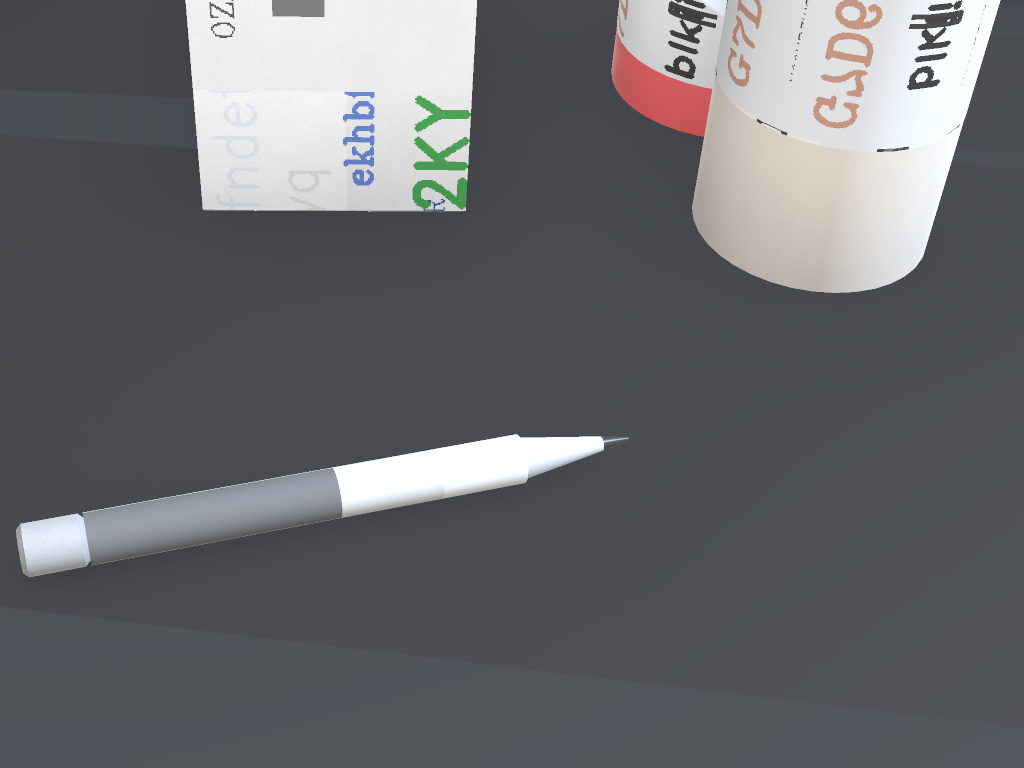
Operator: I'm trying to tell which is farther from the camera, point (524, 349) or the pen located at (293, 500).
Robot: point (524, 349)
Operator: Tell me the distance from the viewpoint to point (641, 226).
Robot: 38.3 centimetres
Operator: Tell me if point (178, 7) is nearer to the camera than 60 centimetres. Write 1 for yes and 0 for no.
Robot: 1
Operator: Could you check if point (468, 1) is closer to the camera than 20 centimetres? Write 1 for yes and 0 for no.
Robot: 0
